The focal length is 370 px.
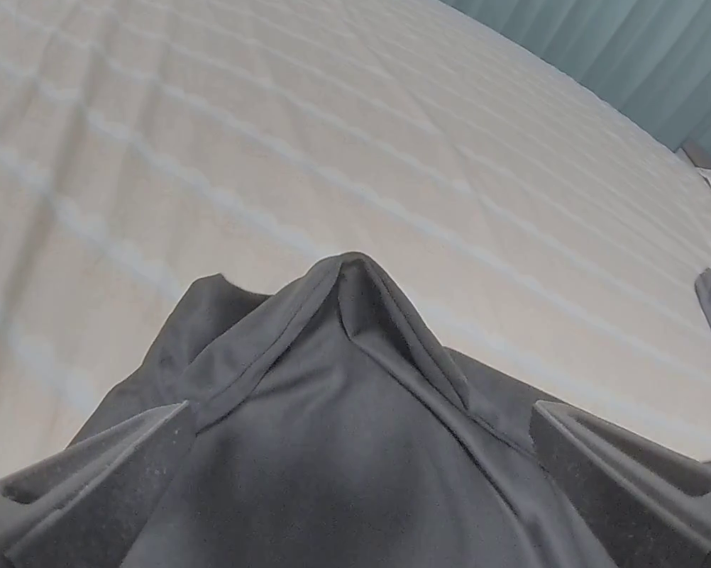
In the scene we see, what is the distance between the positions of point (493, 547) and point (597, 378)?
172 millimetres

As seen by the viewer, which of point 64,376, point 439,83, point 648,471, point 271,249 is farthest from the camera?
point 439,83

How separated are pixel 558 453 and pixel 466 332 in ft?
0.582

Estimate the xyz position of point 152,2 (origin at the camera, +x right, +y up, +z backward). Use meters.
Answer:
(-0.274, 0.364, -0.363)

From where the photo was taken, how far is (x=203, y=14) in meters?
0.380

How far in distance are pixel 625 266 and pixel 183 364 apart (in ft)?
1.537

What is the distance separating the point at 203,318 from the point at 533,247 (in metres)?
0.298

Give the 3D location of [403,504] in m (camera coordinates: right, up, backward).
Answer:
(0.024, -0.115, -0.179)

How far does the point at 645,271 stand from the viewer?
403 millimetres

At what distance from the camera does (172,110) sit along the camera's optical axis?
0.891 feet

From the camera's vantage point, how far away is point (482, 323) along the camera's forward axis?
264mm

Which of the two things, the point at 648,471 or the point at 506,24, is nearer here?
the point at 648,471

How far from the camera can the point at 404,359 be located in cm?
21.9

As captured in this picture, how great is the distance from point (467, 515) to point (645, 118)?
1.668 m

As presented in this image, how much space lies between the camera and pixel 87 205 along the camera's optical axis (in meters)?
0.203

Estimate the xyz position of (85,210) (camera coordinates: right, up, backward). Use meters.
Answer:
(-0.174, 0.042, -0.201)

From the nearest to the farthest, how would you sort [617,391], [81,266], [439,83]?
[81,266], [617,391], [439,83]

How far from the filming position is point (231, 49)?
1.152 ft

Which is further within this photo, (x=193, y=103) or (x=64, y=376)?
(x=193, y=103)

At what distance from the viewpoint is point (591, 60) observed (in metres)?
1.078

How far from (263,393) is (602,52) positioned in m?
1.573

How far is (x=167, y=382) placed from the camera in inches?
6.59

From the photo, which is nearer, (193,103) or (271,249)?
(271,249)
